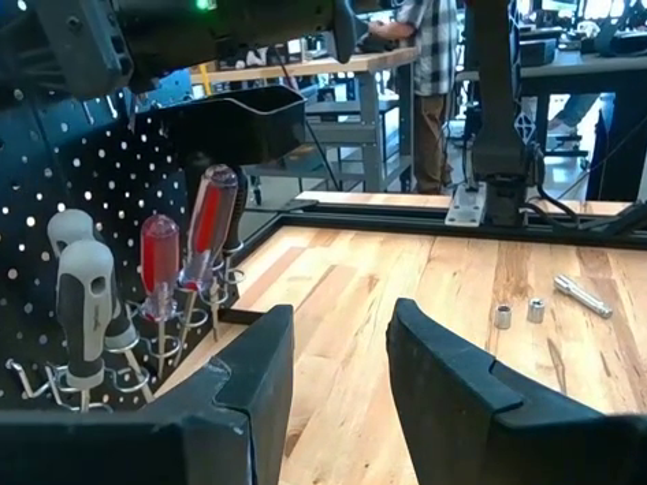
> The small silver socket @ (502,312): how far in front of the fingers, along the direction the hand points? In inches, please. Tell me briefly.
Something like 12.6 inches.
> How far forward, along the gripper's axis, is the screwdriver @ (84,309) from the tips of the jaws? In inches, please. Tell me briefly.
Looks like 4.2 inches.
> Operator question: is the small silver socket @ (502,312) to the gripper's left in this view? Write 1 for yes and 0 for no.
0
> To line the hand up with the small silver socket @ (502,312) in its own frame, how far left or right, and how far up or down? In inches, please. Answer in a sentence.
Move 7.8 inches right and 6.5 inches down.
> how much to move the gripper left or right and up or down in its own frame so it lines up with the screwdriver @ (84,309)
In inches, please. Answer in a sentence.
Shift 4.9 inches left and 2.0 inches down.
